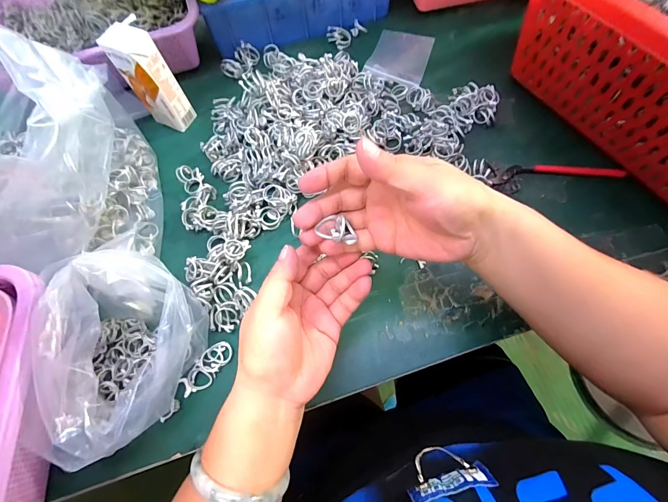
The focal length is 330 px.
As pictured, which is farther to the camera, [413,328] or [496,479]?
[413,328]

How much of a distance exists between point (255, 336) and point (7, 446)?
0.654 ft

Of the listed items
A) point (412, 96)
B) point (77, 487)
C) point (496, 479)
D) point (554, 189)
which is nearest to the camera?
point (496, 479)

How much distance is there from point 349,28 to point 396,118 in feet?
0.655

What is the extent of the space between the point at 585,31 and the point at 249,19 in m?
0.410

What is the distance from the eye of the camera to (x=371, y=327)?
338mm

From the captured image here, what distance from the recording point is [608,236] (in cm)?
35.3

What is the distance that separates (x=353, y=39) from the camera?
50.9cm

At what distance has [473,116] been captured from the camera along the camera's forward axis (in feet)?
1.383

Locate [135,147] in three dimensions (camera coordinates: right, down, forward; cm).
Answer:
(-25.4, -13.2, 43.0)

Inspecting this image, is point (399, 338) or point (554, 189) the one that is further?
point (554, 189)

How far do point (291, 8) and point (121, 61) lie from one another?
24.4 cm

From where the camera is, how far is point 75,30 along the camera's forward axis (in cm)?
43.6

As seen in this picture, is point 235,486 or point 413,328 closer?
point 235,486

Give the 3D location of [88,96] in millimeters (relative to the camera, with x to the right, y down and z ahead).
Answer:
(-253, -159, 345)

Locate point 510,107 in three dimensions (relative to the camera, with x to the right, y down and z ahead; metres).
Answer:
(0.231, -0.187, 0.436)

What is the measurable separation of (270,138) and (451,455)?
37.8cm

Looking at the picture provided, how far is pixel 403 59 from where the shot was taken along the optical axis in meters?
0.484

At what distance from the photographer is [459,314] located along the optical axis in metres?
0.336

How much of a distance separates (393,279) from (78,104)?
36.2 centimetres

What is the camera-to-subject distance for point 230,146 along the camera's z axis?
430mm

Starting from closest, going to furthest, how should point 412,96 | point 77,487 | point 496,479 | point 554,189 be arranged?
point 496,479
point 77,487
point 554,189
point 412,96

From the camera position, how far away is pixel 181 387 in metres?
0.319
